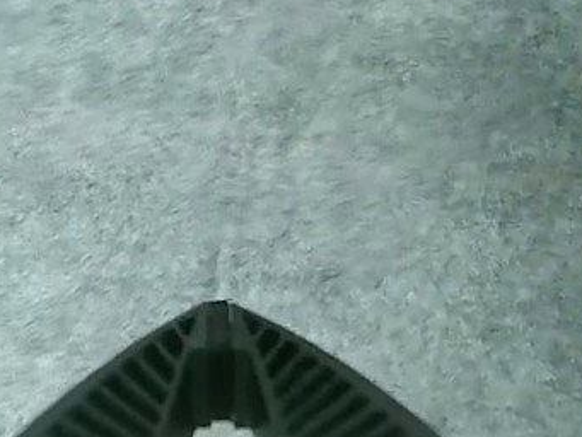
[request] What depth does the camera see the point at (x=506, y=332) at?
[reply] The depth is 27.8 centimeters.
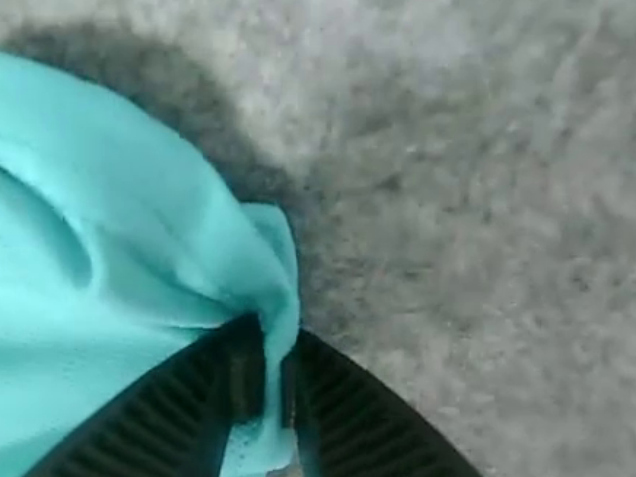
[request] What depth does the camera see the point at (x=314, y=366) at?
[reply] The depth is 11.3 centimeters.
